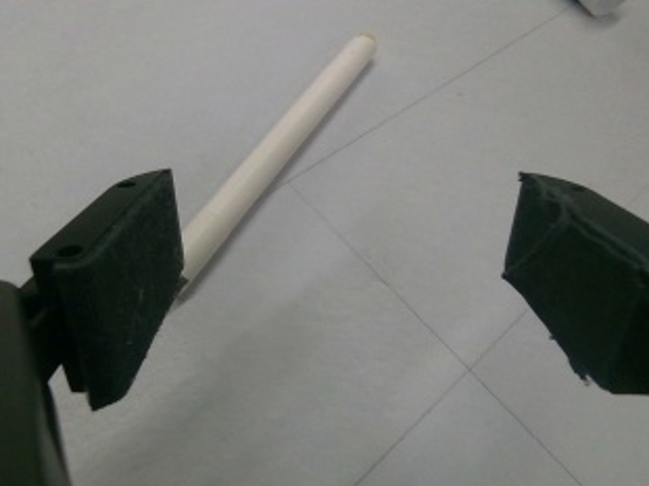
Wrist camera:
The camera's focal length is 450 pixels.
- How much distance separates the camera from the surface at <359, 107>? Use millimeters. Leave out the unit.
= 193
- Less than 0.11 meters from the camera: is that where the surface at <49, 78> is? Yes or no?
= No
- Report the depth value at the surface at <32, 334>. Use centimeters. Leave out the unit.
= 6.6
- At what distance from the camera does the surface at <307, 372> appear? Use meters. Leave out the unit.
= 0.137
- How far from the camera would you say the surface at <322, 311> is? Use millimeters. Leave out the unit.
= 147
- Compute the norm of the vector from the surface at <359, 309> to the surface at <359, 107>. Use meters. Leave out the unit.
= 0.091
